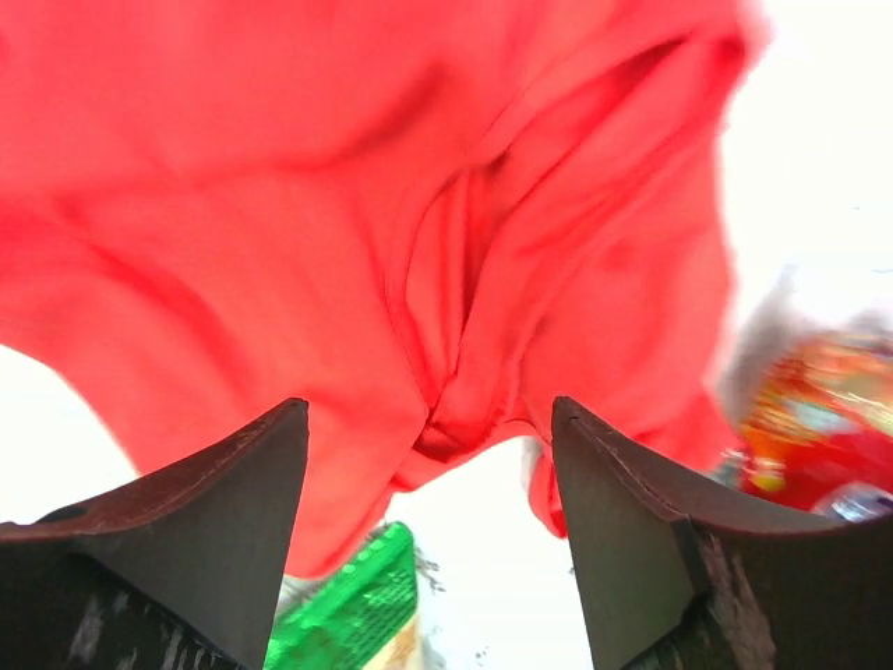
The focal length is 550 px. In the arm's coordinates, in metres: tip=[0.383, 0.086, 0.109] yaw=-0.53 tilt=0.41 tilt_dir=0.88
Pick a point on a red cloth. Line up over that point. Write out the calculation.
Red cloth: pixel (423, 217)
Going straight down, the gripper lands at: (419, 289)
Gap right in the image ≈ 0.003 m
Gap up in the image ≈ 0.029 m
Image right, in the arm's axes = (cos(yaw), sin(yaw)) = (cos(-0.53), sin(-0.53)) = (0.863, -0.506)
Image up, in the arm's axes = (-sin(yaw), cos(yaw)) = (0.506, 0.863)
Move = gap right × image right + gap up × image up = 0.003 × (0.863, -0.506) + 0.029 × (0.506, 0.863) = (0.017, 0.024) m
Goal = tip + move = (0.383, 0.086) + (0.017, 0.024) = (0.400, 0.110) m
Distance to move = √(0.017² + 0.024²) = 0.029 m
Lined up before moving (within 0.02 m)? 0.029 ≥ 0.02, so no
